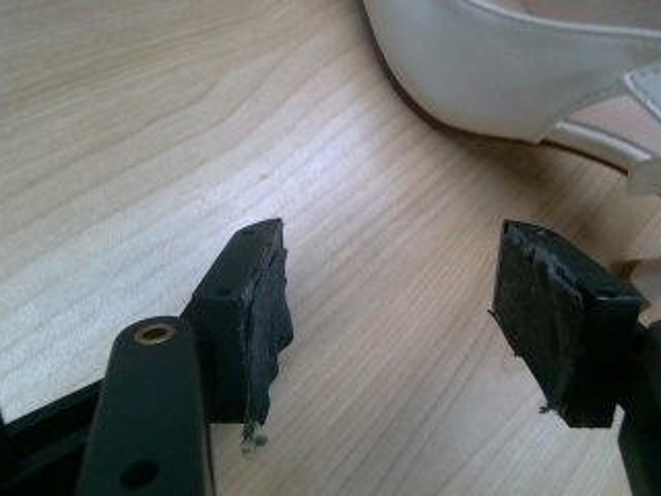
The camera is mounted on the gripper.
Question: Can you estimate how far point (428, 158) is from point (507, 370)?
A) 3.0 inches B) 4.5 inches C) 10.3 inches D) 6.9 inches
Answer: A

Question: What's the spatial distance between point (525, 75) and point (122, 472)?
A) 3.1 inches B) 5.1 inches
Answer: B

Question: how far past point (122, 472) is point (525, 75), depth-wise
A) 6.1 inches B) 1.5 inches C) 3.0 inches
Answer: C

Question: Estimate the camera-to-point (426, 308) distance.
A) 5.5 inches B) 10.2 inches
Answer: A

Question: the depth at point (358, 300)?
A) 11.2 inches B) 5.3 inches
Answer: B

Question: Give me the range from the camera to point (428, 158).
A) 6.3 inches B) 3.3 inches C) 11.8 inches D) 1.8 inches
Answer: A

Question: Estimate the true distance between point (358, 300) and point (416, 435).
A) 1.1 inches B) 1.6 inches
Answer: B

